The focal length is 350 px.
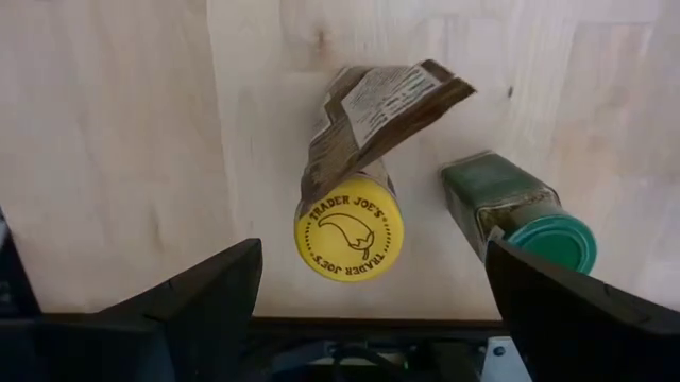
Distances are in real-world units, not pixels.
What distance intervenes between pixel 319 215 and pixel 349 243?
1.8cm

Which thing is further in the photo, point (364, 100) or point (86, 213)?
point (86, 213)

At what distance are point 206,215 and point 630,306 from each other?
26.0cm

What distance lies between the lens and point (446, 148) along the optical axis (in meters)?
0.246

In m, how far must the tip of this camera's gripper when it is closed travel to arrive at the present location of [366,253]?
0.041

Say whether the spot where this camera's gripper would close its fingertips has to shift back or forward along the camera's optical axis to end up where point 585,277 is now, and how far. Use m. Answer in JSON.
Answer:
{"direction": "back", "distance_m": 0.031}

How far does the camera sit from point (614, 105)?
233mm

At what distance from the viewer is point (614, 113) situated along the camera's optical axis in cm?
23.4

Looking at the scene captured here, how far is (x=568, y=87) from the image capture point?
23.0cm

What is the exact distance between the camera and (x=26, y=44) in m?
0.229

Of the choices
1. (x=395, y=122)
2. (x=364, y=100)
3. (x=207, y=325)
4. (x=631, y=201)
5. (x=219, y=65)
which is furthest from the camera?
(x=631, y=201)

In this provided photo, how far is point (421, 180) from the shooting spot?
0.834ft

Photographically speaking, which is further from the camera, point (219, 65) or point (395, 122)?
point (219, 65)

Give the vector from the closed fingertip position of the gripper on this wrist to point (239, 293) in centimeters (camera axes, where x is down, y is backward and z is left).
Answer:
(0.7, 2.1, 3.7)

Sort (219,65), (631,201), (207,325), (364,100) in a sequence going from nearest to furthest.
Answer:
(207,325) < (364,100) < (219,65) < (631,201)

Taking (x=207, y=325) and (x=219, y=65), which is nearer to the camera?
(x=207, y=325)

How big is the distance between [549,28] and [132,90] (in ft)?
0.921

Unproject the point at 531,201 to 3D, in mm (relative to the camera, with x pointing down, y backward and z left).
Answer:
(4, -166, -92)

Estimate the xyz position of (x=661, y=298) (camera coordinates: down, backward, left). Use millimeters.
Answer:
(88, -283, -264)

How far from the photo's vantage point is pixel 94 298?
0.981 ft

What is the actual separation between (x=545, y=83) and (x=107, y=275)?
0.369 meters

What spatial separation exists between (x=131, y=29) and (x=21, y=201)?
0.549ft

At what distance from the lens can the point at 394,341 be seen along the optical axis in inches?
11.08

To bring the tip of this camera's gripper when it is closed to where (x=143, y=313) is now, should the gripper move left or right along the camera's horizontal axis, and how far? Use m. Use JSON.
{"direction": "left", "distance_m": 0.046}

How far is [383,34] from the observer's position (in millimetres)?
222

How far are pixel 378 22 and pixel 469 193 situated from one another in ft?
0.399

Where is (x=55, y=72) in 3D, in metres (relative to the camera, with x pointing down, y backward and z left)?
(-0.082, -0.235, 0.197)
